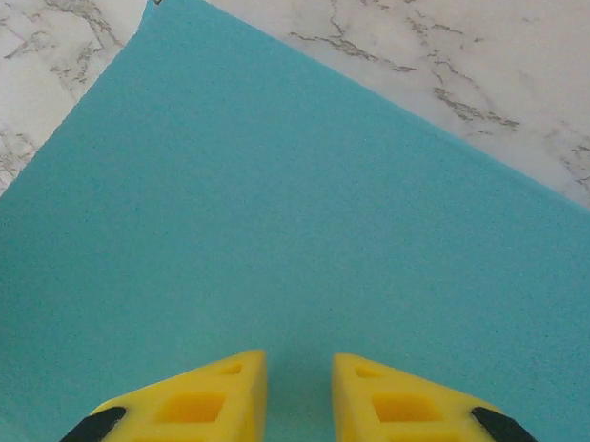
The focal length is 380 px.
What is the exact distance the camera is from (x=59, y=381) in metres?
0.10

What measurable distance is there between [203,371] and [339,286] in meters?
0.04

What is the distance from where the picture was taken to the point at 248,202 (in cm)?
10.6

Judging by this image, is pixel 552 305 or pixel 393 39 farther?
pixel 393 39

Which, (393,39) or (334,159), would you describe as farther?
(393,39)

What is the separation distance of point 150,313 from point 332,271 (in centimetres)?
5.0

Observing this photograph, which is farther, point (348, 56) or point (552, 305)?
point (348, 56)

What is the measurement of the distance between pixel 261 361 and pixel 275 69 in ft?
0.28

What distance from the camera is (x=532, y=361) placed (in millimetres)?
100

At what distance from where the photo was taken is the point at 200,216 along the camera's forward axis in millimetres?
106

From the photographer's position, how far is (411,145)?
108 mm

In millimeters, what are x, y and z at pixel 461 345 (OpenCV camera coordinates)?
(45, 34, 100)

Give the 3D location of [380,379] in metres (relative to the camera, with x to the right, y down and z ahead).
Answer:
(0.017, 0.032, 0.074)

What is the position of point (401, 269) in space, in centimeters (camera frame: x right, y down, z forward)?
(2.9, 1.3, 10.3)

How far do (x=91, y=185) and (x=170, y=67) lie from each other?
0.04 meters

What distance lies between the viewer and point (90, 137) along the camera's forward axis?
0.11m

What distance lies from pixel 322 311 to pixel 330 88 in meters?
0.07

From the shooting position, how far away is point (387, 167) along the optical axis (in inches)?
4.24

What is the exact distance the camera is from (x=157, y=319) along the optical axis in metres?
0.10

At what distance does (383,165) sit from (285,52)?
0.05 m

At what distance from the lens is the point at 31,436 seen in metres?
0.09
